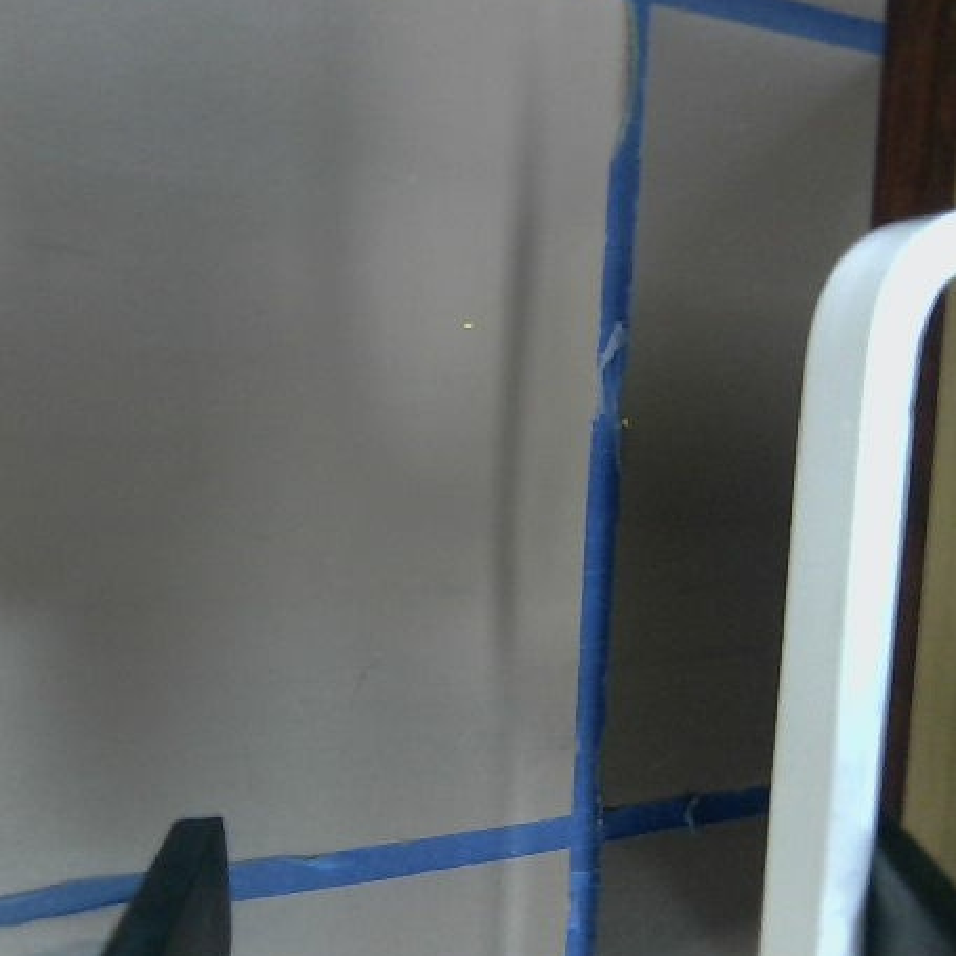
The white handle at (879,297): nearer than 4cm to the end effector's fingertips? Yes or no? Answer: No
